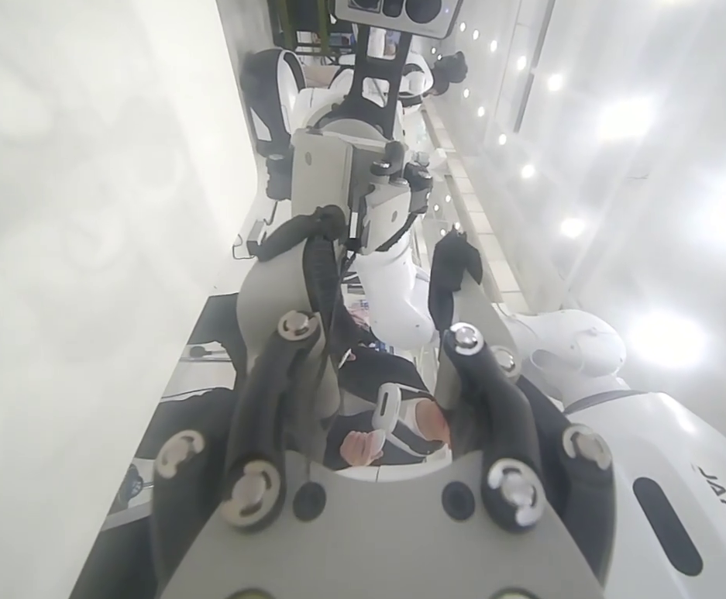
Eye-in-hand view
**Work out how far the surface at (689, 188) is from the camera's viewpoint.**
~3.243 m

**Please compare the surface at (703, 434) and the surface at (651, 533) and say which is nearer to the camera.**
the surface at (651, 533)

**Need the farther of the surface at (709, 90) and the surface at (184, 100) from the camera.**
the surface at (709, 90)

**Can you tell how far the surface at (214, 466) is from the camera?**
~0.072 m

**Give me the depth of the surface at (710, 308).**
~3.275 m

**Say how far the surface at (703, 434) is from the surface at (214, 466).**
~0.502 m

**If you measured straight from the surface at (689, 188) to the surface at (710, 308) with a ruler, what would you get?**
~1.262 m

